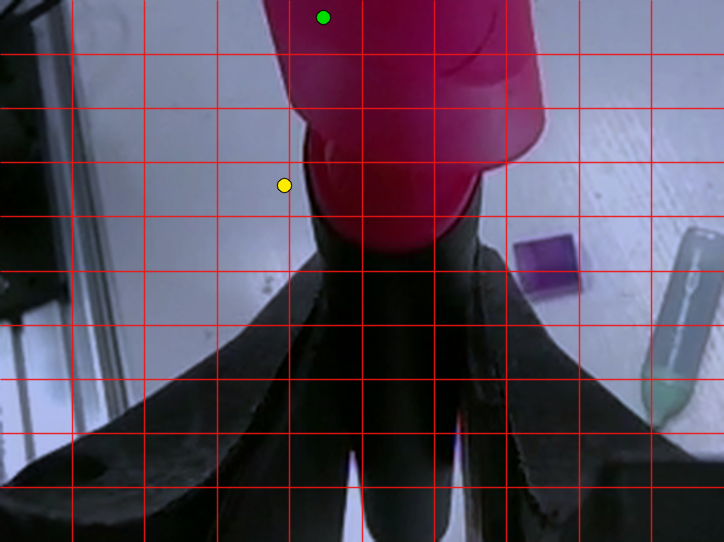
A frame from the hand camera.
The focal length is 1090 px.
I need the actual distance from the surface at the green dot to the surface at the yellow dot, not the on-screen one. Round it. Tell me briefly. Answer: roughly 52 cm
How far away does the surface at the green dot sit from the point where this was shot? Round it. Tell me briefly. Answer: Estimated at 9 cm.
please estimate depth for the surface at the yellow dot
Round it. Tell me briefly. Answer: The surface at the yellow dot sits about 60 cm away.
